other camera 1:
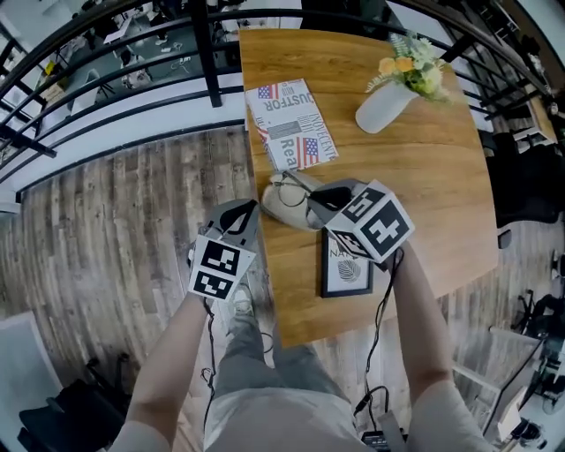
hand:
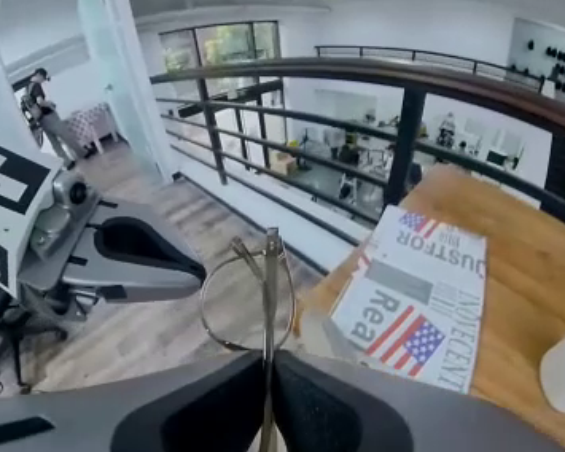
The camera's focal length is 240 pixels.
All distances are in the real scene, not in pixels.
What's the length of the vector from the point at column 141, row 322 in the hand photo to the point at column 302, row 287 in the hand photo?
2.9 feet
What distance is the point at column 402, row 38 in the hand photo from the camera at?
14.8 feet
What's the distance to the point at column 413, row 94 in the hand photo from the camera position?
2.1 feet
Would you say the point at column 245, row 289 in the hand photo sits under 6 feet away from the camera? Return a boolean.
true
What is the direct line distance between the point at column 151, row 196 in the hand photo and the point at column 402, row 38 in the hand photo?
20.5 feet
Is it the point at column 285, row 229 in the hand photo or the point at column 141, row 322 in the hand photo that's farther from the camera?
the point at column 285, row 229 in the hand photo
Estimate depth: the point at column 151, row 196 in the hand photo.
6.6 feet
